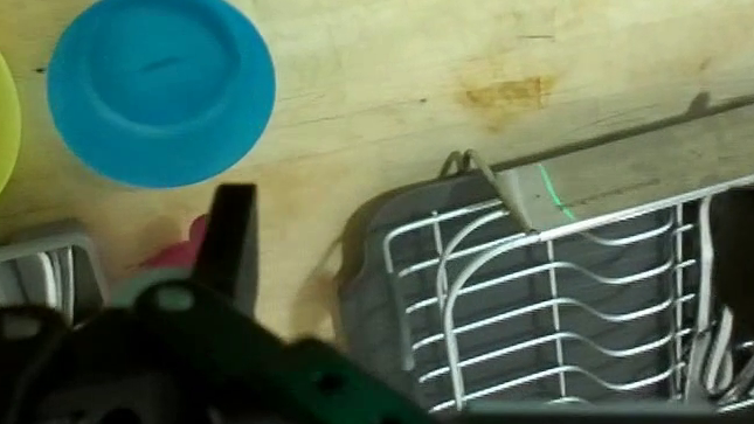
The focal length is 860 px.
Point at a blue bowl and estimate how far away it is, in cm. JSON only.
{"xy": [163, 68], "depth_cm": 49.9}
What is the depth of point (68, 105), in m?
0.470
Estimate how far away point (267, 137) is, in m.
0.533
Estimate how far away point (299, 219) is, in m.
0.565
